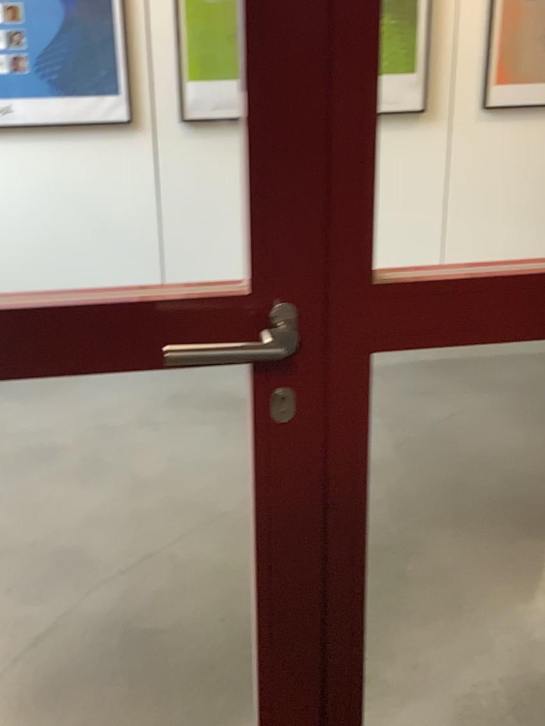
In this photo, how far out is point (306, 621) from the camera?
1.43m

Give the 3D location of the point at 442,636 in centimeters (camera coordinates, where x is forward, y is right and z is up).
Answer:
(236, 39, -63)

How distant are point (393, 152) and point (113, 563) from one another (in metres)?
2.08

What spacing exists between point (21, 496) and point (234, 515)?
626mm

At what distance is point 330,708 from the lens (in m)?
1.49

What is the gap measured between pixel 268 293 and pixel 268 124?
0.20 meters

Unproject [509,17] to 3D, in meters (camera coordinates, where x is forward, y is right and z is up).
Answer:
(3.82, 0.88, 1.28)

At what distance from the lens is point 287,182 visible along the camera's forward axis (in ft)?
3.88

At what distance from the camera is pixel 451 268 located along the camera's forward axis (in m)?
1.29

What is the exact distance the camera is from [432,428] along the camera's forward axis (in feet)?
11.0

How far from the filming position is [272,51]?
113cm

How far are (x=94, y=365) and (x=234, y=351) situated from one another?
0.55ft

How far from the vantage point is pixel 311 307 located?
4.08ft

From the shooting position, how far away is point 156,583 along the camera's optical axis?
2580mm

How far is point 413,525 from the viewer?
9.21ft

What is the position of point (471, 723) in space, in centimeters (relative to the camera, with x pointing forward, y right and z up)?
(209, 40, -73)
